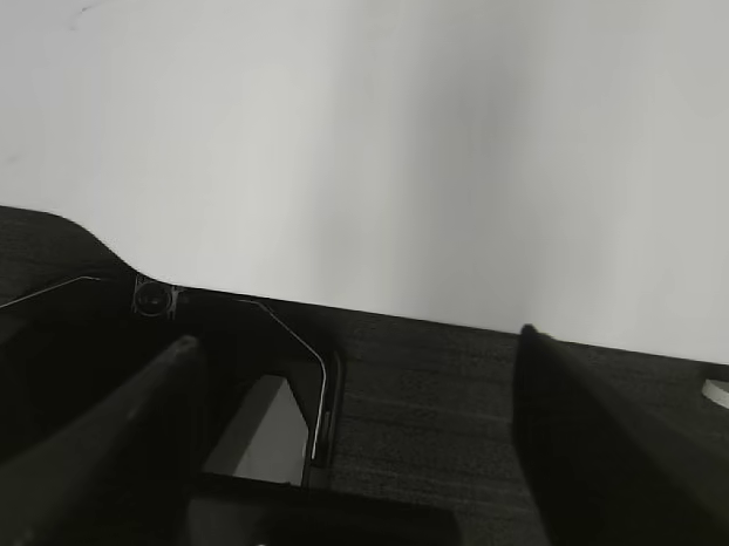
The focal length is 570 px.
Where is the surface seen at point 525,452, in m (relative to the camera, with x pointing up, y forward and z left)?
(-0.035, 0.114, -0.032)

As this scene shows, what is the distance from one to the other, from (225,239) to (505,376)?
90.4 centimetres

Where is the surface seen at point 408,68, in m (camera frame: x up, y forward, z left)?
(0.096, 0.267, -0.021)

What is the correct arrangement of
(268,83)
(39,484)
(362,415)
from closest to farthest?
(39,484) < (268,83) < (362,415)

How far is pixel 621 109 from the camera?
27.1 cm

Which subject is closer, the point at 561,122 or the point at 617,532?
the point at 617,532

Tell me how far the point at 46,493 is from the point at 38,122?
25.4cm

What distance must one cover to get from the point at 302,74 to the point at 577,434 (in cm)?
22.2

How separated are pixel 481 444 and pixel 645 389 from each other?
1.061ft

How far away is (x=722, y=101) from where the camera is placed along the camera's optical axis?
0.895 ft

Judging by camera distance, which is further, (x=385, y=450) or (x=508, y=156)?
(x=385, y=450)

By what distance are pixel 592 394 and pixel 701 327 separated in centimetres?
23.7

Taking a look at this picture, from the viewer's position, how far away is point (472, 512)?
44.49 inches

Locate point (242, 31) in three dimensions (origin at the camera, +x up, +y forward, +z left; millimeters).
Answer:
(113, 266, 57)

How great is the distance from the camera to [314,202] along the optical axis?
0.28 m

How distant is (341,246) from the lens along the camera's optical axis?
0.28 metres

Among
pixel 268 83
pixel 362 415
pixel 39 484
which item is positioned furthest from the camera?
pixel 362 415

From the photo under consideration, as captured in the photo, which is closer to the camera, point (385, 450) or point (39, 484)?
point (39, 484)

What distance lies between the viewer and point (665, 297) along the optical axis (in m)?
0.29

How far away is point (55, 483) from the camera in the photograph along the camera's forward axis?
2.82 inches

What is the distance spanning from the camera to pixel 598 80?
10.58 inches

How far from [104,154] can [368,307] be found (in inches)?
5.77

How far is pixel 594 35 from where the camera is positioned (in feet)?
0.87
